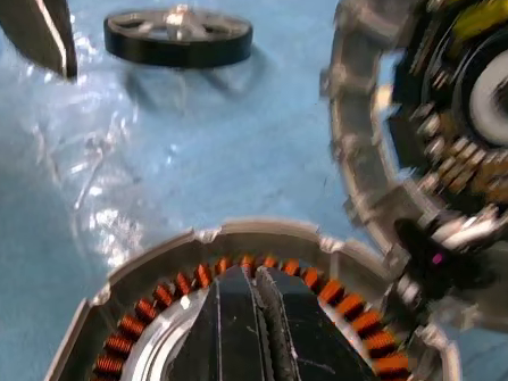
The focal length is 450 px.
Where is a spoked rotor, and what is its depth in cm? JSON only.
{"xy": [177, 39], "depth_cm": 22.7}
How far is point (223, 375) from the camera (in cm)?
6.1
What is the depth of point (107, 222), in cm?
18.8
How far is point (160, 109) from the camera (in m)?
0.24
